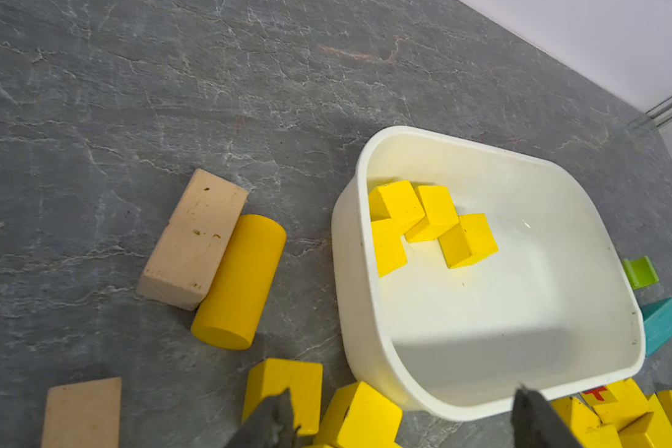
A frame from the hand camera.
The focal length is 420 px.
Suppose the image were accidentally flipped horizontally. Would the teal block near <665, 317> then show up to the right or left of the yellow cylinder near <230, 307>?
Left
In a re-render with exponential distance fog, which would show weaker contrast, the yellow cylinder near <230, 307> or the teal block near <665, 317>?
The teal block
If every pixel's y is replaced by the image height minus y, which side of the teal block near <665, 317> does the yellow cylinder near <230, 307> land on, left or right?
Left
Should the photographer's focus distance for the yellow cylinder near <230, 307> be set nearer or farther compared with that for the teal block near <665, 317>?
Nearer
